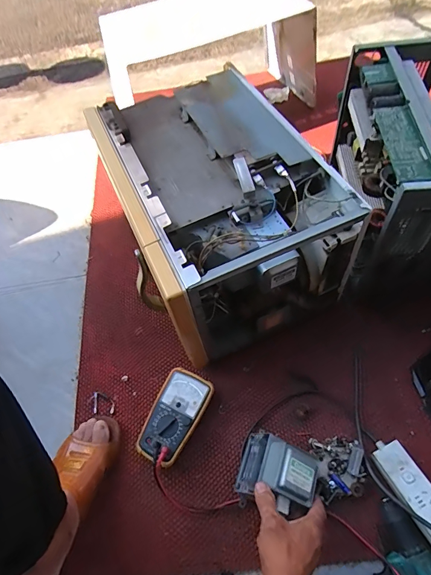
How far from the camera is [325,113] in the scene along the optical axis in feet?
3.617

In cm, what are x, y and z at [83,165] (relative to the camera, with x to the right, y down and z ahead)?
(-47.8, -44.3, 134.1)

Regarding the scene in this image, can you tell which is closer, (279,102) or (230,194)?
(230,194)

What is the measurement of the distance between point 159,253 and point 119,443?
0.375m

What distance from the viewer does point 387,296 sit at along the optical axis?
744 mm

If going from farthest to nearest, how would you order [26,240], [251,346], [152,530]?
[26,240], [251,346], [152,530]

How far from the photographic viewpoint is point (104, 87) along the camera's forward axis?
135.3 cm

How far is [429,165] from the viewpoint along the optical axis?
563 millimetres

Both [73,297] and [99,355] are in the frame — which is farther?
[73,297]

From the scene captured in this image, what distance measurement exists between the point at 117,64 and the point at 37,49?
2.430 ft

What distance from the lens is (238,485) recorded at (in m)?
0.584

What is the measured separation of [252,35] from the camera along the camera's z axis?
4.871ft

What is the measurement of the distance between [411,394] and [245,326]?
333 mm

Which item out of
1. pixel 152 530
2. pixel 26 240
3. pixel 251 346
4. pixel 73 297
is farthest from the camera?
pixel 26 240

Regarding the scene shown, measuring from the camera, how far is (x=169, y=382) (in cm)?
70.3

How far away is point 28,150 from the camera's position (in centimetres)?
126.1

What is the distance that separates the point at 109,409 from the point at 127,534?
21.2 cm

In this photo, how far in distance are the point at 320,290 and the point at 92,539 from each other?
1.914 feet

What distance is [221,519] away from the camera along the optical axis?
61.6 centimetres

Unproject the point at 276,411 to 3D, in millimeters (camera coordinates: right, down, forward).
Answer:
(115, 232, 694)

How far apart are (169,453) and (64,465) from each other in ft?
0.599

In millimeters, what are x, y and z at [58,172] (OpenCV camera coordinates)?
(-573, -420, 1354)

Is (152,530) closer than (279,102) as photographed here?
Yes
